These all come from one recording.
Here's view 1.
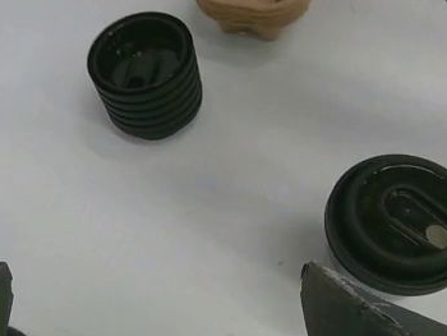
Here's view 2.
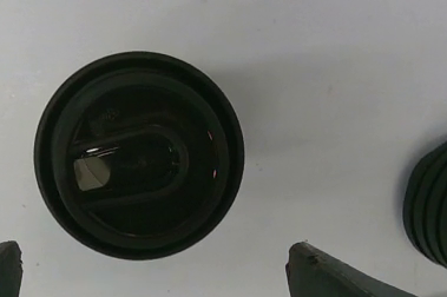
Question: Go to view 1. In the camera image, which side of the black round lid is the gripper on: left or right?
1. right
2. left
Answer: 2. left

